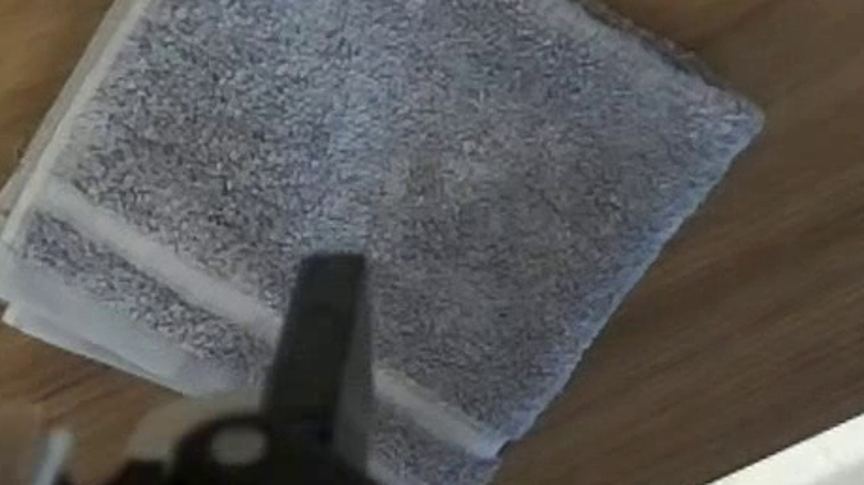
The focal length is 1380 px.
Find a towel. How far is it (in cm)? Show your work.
Position in the image: (351, 89)
Edge pixels: (97, 38), (592, 336)
Size in pixels = √((592 − 97)² + (336 − 38)²) = 578 px
Real size ≈ 16.0 cm
Depth = focal length × real size / size in pixels = 1380 × 16.0 / 578 = 38.2 cm
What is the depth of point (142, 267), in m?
0.385
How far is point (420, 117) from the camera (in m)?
0.375
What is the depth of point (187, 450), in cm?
11.2
